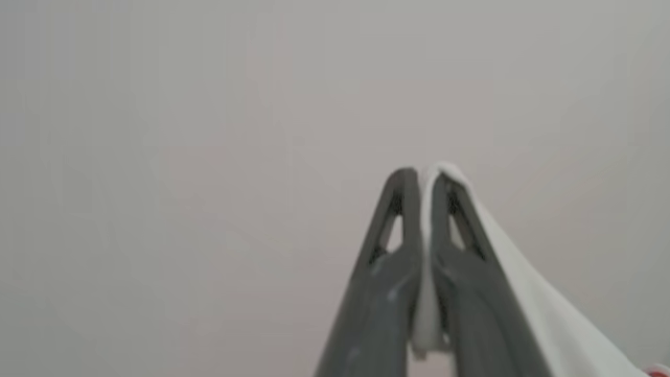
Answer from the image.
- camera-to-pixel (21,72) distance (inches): 11.2
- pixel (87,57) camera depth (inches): 11.2
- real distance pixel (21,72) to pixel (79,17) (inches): 1.6
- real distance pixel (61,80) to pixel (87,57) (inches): 0.7
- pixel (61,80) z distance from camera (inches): 11.3
